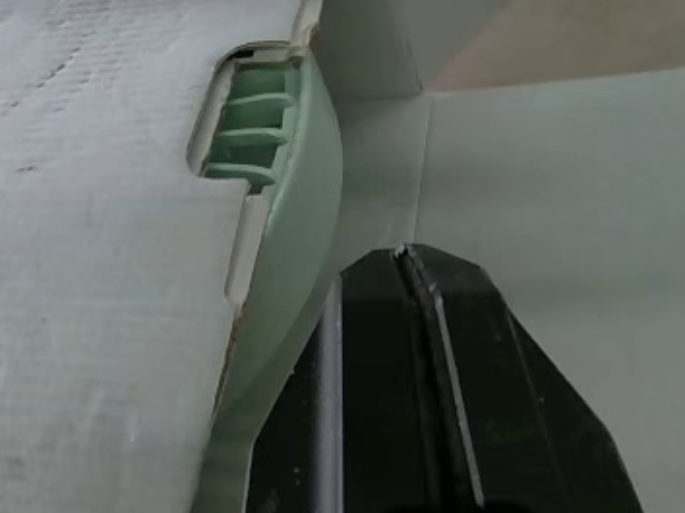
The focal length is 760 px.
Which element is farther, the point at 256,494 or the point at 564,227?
the point at 564,227

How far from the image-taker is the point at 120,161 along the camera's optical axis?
125 millimetres

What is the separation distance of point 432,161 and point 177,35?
0.088 m

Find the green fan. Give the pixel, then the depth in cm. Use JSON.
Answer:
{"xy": [268, 138], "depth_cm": 12.3}

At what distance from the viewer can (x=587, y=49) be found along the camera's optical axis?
21.2 cm

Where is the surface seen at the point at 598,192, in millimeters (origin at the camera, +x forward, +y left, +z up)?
(187, -64, 16)

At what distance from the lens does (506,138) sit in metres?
0.204

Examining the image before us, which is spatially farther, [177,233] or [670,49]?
[670,49]

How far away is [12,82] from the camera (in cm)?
14.6

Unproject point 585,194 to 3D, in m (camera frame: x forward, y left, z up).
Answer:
(0.188, -0.061, 0.016)

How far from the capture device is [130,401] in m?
0.098

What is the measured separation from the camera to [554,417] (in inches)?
2.53

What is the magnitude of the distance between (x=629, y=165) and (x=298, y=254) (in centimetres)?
10.4

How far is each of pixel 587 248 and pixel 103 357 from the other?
0.120 m

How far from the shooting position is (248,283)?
10.5 centimetres

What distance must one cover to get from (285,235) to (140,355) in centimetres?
2.9

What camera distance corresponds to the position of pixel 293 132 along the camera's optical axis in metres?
0.123

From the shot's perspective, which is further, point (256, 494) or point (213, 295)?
point (213, 295)
